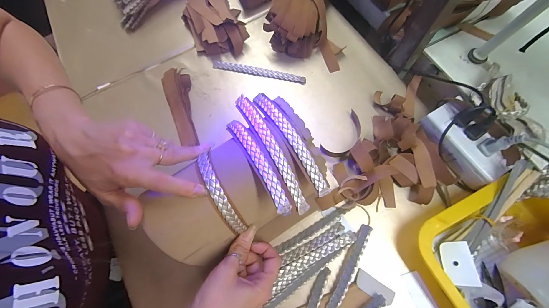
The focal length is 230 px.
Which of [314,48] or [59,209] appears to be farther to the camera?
[314,48]

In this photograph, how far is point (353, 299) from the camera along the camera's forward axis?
29.5 cm

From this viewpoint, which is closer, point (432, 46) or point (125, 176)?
point (125, 176)

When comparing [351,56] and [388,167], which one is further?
[351,56]

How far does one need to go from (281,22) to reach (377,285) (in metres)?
0.412

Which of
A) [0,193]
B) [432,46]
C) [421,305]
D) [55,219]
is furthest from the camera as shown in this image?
[432,46]

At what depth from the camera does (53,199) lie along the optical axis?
8.69 inches

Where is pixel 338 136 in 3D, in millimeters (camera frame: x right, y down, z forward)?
(103, -28, 374)

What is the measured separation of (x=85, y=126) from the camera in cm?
24.6

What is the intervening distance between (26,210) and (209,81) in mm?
304

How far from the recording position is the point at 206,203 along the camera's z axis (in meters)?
0.243

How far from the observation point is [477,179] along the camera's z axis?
12.48 inches

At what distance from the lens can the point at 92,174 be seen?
0.227 meters

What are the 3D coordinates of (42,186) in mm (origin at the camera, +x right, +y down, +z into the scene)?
(-211, 30, 212)

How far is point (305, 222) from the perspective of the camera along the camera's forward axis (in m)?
0.333

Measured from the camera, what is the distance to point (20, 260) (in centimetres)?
16.7

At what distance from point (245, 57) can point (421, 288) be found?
448mm

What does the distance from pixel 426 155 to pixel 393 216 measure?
96 millimetres

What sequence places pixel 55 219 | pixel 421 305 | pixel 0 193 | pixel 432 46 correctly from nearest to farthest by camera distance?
pixel 0 193 → pixel 55 219 → pixel 421 305 → pixel 432 46

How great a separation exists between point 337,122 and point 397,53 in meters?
0.157

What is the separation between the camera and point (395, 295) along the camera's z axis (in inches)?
11.71

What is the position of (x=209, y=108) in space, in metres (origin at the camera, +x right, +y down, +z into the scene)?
(-0.112, -0.079, 0.403)

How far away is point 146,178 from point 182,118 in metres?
0.188
